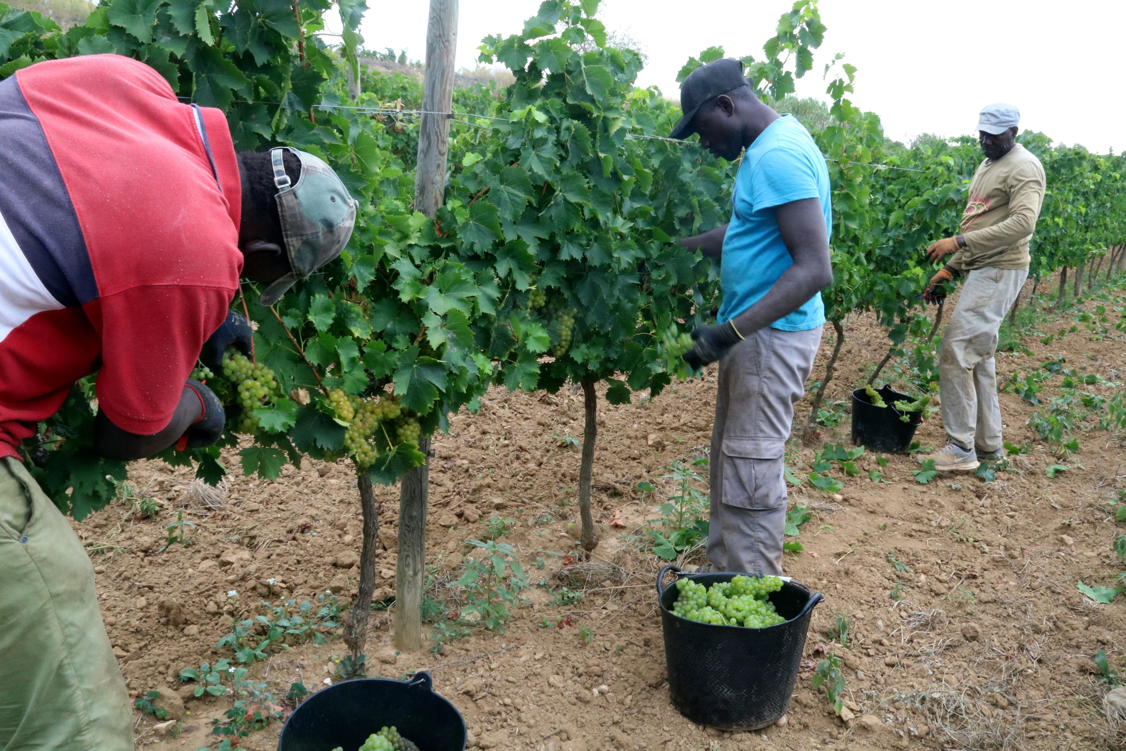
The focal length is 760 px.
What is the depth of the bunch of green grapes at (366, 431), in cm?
250.2
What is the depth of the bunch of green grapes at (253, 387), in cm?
214.6
